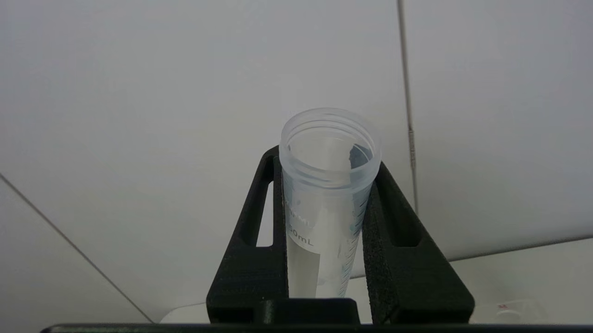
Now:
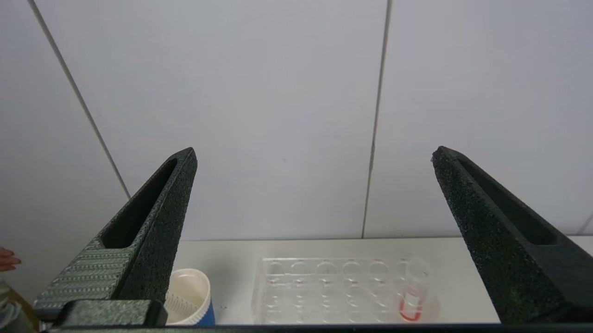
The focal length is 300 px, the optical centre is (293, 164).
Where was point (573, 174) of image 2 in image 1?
out of view
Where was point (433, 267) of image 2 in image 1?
[534, 295]
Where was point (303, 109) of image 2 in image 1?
[278, 99]
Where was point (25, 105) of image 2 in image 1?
out of view
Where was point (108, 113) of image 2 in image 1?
[14, 166]
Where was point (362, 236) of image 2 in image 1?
hidden
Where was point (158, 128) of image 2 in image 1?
[87, 173]
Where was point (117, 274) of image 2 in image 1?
on the gripper
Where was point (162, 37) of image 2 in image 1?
[36, 36]
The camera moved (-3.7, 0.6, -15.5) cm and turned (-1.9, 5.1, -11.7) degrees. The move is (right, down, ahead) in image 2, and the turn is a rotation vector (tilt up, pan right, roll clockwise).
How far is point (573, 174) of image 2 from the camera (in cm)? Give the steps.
Same point in image 1: out of view, so can't triangulate
Depth by eye ~ 46.5 cm
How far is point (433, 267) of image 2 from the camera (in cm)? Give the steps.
Same point in image 1: (534, 295)
Lens distortion: small
With the camera's turn undone = (534, 295) rotated by (1.9, -5.1, 11.7) degrees = (462, 316)
Parallax in y = 316 - 267 = 49 px
Pixels from centre = 316 - 164 = 152 px
Depth = (focal length * move down - pixels from centre * move ahead) / parallax = (300 * 0.6 - 152 * (-15.5)) / 49 = (180 - (-2356)) / 49 = 2536 / 49 = 51.8 cm
